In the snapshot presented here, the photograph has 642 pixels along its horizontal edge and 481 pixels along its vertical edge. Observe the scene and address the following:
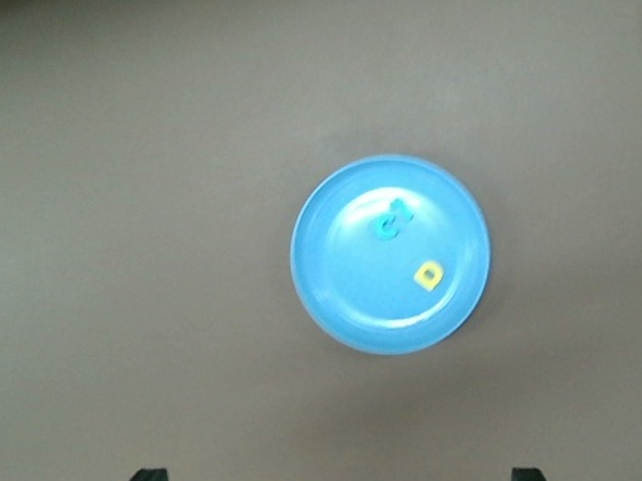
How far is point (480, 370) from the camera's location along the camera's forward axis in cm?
58.4

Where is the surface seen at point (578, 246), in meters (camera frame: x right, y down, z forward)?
(0.261, 0.006, 0.561)

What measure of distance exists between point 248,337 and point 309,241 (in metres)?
0.125

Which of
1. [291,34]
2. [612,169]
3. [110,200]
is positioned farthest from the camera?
[110,200]

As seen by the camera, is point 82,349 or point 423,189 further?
point 82,349

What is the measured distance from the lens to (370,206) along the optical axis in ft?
1.928

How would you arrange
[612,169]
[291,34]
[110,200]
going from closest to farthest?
[612,169] → [291,34] → [110,200]

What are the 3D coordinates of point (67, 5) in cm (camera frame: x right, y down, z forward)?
(-26.1, -24.3, 63.3)

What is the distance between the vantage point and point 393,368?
599 mm

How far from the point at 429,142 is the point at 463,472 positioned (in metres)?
0.350

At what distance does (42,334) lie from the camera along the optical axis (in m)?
0.662

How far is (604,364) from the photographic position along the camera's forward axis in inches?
22.15

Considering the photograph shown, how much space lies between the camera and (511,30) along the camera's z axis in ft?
1.836

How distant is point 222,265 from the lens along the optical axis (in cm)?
62.3

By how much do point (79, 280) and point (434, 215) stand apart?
388 millimetres

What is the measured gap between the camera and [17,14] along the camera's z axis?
643 mm

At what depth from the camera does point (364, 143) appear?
0.591 m

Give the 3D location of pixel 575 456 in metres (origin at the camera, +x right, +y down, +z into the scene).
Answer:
(0.267, 0.227, 0.573)

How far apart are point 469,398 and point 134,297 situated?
1.227 feet

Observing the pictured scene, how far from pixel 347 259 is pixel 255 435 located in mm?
219

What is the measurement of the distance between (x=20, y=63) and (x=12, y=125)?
66mm

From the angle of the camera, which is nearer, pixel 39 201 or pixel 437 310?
pixel 437 310

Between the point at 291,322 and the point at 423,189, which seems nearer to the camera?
the point at 423,189
